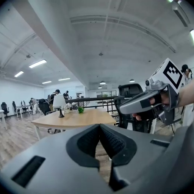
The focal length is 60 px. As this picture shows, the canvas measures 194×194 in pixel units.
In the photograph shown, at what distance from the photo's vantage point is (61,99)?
0.856 meters

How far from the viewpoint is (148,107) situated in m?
0.105

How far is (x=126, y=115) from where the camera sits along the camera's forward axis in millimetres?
831

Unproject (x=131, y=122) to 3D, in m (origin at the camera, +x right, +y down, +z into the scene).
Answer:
(0.494, 0.380, 0.715)

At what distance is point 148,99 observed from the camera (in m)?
0.105

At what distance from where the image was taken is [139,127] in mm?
684

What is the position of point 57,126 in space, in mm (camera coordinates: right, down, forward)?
(-493, 370, 592)

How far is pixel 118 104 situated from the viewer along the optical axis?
84.3 cm

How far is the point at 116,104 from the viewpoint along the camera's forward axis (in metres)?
0.901

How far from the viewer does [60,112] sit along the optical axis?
892 mm

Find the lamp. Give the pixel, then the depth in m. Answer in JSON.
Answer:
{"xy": [59, 103], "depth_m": 0.816}
